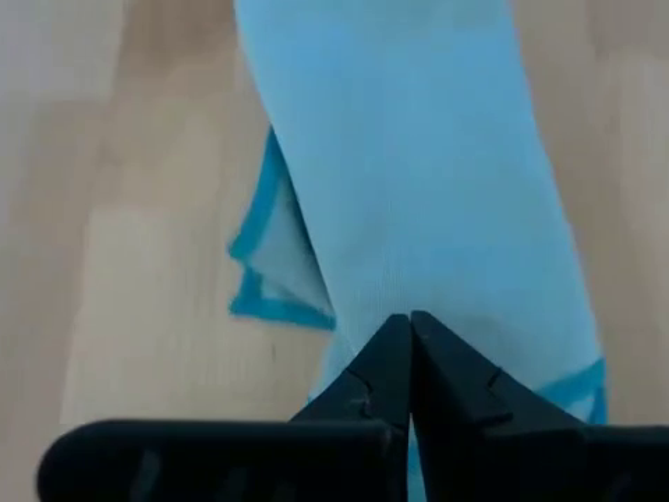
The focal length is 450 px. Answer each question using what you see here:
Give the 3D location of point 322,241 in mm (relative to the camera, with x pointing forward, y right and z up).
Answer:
(119, -3, 2)

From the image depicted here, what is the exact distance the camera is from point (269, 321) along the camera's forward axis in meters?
0.146

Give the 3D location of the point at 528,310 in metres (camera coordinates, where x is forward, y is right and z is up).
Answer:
(0.105, 0.047, -0.014)

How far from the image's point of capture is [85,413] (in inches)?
5.68

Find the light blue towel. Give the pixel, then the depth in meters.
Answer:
(420, 209), 0.114 meters

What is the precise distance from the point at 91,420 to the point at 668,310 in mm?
184

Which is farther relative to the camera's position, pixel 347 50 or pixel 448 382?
pixel 347 50

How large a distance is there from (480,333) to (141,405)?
105mm

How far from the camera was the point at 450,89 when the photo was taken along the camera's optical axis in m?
0.120

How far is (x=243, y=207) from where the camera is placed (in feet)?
0.521

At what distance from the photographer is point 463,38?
124mm

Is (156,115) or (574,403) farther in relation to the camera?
(156,115)

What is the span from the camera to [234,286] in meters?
0.151

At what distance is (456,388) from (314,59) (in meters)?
0.100

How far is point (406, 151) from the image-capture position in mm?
118

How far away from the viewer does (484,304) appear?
0.106 metres

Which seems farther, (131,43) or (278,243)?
(131,43)

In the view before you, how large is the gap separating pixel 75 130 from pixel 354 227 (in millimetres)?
124
